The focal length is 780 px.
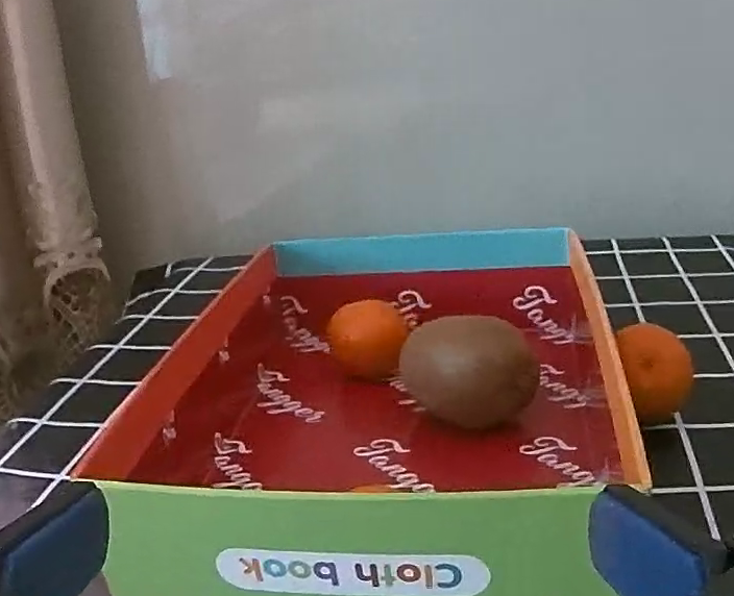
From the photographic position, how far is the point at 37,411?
0.40m

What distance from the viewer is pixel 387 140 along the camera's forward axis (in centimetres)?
61.1

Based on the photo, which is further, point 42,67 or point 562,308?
point 42,67

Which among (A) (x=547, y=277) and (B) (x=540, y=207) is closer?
(A) (x=547, y=277)

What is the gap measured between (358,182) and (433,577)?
0.45 metres

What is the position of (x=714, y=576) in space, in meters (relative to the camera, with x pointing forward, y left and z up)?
(0.093, -0.047, -0.037)

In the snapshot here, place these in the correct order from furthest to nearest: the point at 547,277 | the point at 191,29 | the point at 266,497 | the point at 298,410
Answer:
the point at 191,29 > the point at 547,277 > the point at 298,410 > the point at 266,497

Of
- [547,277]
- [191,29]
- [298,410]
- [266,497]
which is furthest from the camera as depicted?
[191,29]

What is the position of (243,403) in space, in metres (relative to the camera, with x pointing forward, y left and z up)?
(0.372, 0.060, -0.051)

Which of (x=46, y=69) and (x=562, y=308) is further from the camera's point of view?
(x=46, y=69)

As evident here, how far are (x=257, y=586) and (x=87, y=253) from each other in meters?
0.48

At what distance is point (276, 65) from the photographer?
0.61 meters

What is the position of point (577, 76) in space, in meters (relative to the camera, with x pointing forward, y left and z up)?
(0.562, -0.160, 0.168)

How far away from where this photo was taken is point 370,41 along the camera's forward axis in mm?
586

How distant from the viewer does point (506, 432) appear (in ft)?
1.08

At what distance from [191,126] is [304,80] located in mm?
109

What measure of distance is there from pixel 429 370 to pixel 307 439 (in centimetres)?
6.4

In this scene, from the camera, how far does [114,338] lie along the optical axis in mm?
486

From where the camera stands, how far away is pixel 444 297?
431mm

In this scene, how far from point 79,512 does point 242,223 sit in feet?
1.82

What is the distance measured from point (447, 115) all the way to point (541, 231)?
0.21 m

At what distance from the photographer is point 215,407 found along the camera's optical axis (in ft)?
1.12

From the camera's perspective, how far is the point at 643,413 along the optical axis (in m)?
0.32
